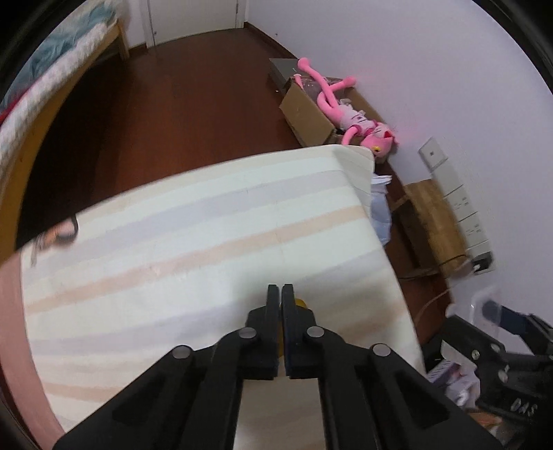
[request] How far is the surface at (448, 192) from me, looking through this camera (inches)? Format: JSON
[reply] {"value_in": 19.2}
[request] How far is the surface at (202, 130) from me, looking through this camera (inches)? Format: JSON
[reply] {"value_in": 29.2}
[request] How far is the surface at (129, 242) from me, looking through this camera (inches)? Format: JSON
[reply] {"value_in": 5.7}
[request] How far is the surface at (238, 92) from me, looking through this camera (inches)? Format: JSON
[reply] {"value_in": 33.8}
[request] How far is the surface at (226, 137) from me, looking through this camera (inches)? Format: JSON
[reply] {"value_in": 29.3}
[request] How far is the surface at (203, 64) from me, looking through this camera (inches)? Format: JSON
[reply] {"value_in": 37.4}
